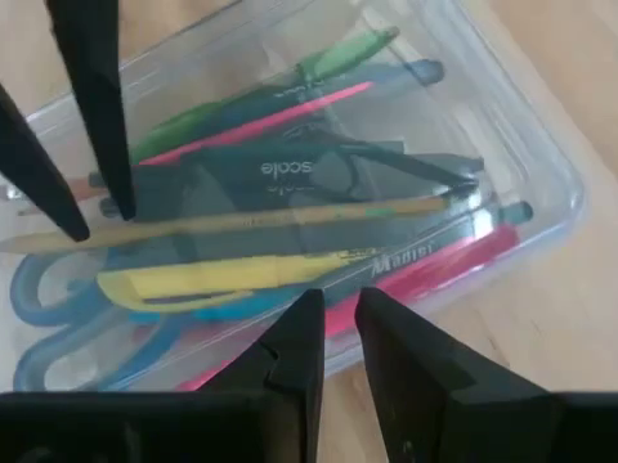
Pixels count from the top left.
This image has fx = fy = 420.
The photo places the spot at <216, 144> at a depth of 17.5 cm.
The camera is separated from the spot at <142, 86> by 19.5 cm.
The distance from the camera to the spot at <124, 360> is 16.0 cm.
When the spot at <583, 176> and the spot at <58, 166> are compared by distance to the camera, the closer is the spot at <583, 176>.
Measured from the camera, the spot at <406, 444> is 7.7 cm away.
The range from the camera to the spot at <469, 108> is 16.7 cm.
